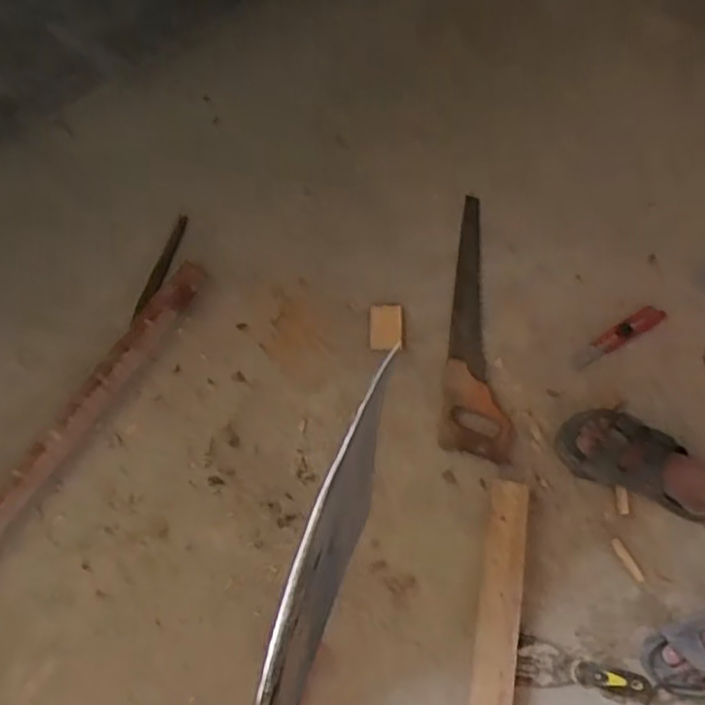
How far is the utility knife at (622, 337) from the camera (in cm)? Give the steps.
Edge pixels: (573, 364), (661, 309)
True size across the line of sight ≈ 17.1 cm
Apparent size = √((661 − 573)² + (364 − 309)²) = 104 px
Focal length ≈ 680 px
Depth = focal length × true size ÷ apparent size = 680 × 17.1 ÷ 104 = 111.8 cm
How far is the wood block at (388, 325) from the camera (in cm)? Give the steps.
Edge pixels: (386, 304), (386, 351)
True size across the line of sight ≈ 7.8 cm
Apparent size = 351 − 304 = 47 px
Depth = focal length × true size ÷ apparent size = 680 × 7.8 ÷ 47 = 112.9 cm
